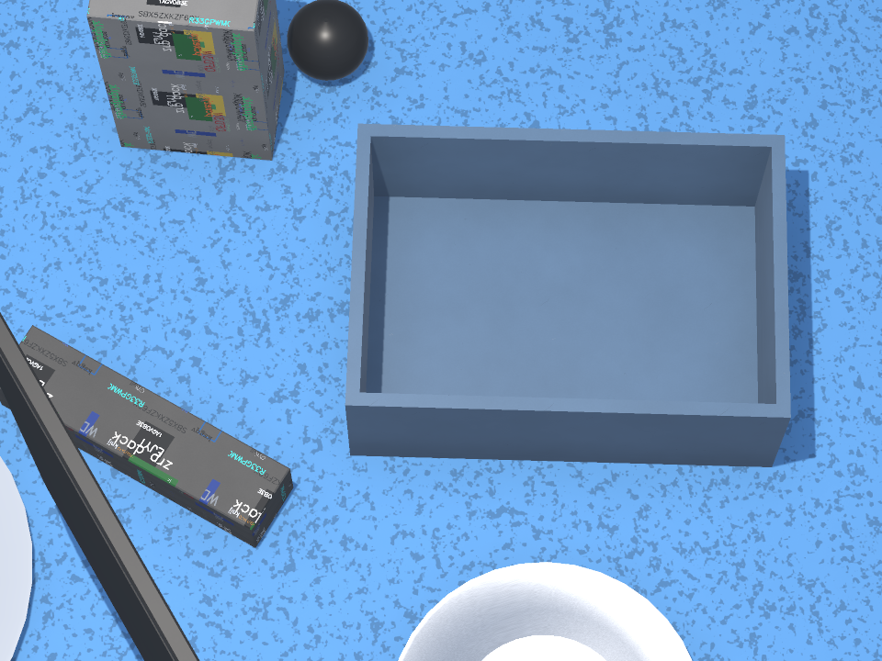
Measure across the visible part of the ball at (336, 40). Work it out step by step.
Actual size ≈ 5.0 cm
Opposite edges: (287, 40), (367, 40)
Apparent size = 367 - 287 = 80 px
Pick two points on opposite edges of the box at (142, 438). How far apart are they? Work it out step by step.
Actual size ≈ 5.2 cm
Opposite edges: (123, 473), (165, 399)
Apparent size = √((165 - 123)² + (473 - 399)²) = 85 px
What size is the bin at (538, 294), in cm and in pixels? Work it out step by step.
Actual size ≈ 25.1 cm
Opposite edges: (350, 289), (787, 301)
Apparent size = √((787 - 350)² + (301 - 289)²) = 437 px
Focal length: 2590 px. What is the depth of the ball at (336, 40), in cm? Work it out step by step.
Depth = focal length × actual size / apparent size = 2590 × 5.0 / 80 = 161.9 cm
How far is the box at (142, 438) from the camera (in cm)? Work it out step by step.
Depth = focal length × actual size / apparent size = 2590 × 5.2 / 85 = 158.4 cm
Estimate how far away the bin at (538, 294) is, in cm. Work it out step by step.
Depth = focal length × actual size / apparent size = 2590 × 25.1 / 437 = 148.8 cm
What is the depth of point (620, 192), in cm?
158.9
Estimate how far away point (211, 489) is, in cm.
149.9
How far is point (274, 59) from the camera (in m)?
1.573
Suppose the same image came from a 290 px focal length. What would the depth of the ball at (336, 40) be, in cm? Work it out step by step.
Depth = focal length × actual size / apparent size = 290 × 5.0 / 80 = 18.1 cm
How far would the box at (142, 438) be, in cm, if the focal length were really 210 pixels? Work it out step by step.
Depth = focal length × actual size / apparent size = 210 × 5.2 / 85 = 12.8 cm
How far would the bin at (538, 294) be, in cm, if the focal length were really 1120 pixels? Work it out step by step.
Depth = focal length × actual size / apparent size = 1120 × 25.1 / 437 = 64.3 cm
